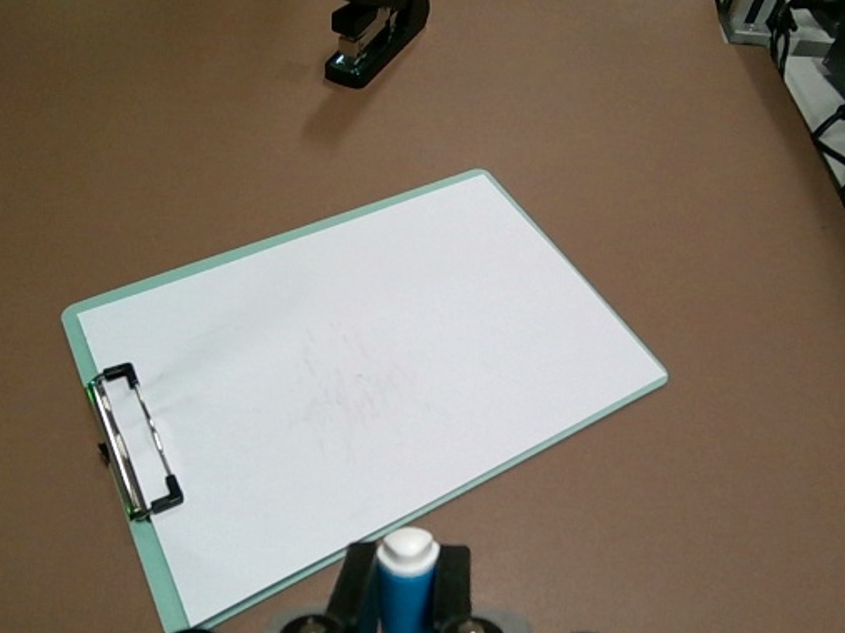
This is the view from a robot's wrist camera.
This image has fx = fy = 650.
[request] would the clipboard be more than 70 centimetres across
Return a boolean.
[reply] False
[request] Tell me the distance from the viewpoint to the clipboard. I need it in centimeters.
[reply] 37.5 centimetres.
